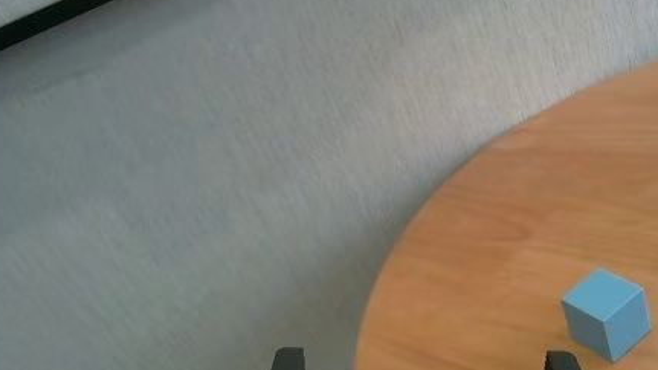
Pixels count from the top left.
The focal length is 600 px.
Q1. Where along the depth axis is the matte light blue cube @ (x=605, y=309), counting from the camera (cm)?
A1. Close to 30.0 cm.

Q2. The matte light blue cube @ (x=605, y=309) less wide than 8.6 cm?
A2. yes

